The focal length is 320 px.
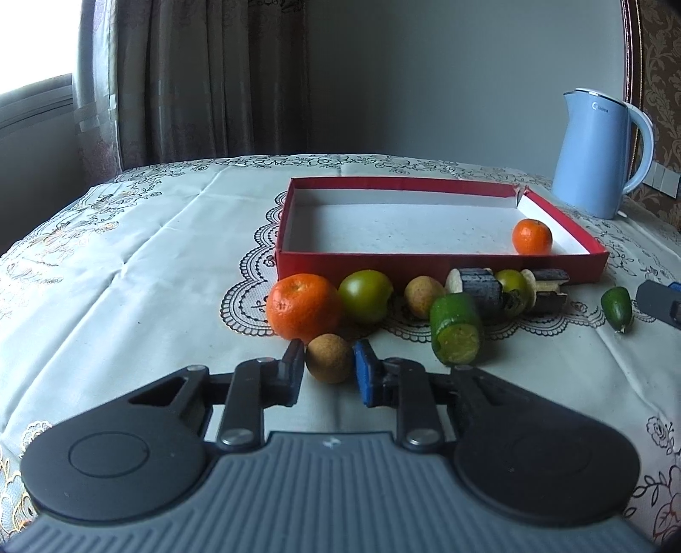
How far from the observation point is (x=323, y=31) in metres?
1.022

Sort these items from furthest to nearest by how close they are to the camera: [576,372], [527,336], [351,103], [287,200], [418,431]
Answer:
[351,103] → [287,200] → [527,336] → [576,372] → [418,431]

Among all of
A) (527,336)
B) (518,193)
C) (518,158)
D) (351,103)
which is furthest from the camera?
(351,103)

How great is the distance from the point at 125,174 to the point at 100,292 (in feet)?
1.625

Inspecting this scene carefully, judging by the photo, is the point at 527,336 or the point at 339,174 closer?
the point at 527,336

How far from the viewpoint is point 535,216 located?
35.1cm

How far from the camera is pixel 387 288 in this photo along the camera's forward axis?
0.194m

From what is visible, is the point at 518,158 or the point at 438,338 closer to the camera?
the point at 438,338

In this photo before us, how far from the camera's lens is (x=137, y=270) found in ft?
0.809

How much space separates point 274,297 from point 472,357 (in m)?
0.121

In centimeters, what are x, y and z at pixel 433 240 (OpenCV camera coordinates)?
(10.0, -2.8, 30.0)

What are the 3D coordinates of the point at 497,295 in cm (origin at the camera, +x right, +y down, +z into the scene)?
(10.9, 1.7, 18.7)

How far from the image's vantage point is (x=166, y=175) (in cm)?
50.2

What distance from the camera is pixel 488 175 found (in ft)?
1.846

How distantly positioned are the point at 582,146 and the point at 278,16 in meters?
1.101

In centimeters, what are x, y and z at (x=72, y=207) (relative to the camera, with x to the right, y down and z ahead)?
(-45.5, -10.9, 41.4)

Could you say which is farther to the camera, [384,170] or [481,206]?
[384,170]

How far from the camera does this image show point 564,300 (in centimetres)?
19.4

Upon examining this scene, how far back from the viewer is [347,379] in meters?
0.163

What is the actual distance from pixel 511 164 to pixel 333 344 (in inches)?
43.79

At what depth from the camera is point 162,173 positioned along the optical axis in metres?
0.523

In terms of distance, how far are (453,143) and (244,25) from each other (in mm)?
828

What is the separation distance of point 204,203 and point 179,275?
0.168 metres
